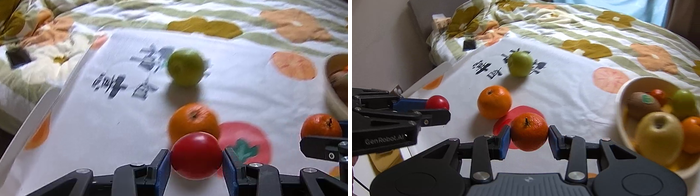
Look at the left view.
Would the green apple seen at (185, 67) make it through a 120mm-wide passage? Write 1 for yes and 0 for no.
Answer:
1
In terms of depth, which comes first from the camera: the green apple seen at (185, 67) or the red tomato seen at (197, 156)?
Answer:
The nearer one is the red tomato.
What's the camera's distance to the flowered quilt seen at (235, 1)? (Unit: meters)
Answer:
Around 0.963m.
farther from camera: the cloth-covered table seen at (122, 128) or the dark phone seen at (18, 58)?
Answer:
The dark phone is further.
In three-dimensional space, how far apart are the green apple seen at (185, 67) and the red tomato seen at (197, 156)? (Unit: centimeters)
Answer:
19.8cm
